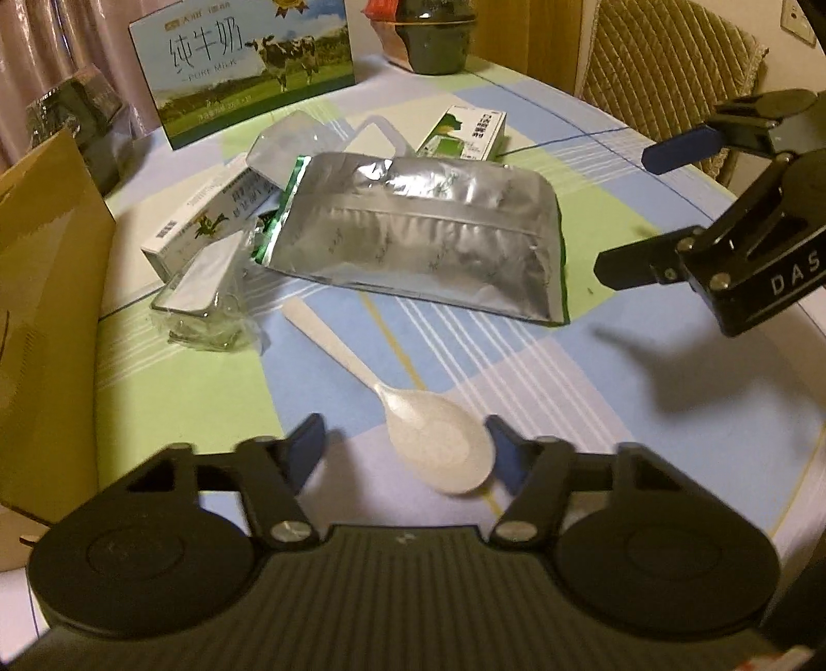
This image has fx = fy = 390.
Q1. Which is the more distant of the silver foil pouch and the white plastic spoon?
[a] the silver foil pouch
[b] the white plastic spoon
A1. a

Q2. How far is the silver foil pouch at (413,238) from the white plastic spoon at (434,444)?
[a] 11 centimetres
[b] 5 centimetres
[c] 21 centimetres
A2. a

Q3. Compute the depth of the woven chair in camera coordinates.
[a] 11 centimetres
[b] 24 centimetres
[c] 108 centimetres
[d] 51 centimetres
A3. d

Q4. need width of the silver foil pouch
[a] 5 centimetres
[b] 19 centimetres
[c] 8 centimetres
[d] 12 centimetres
A4. c

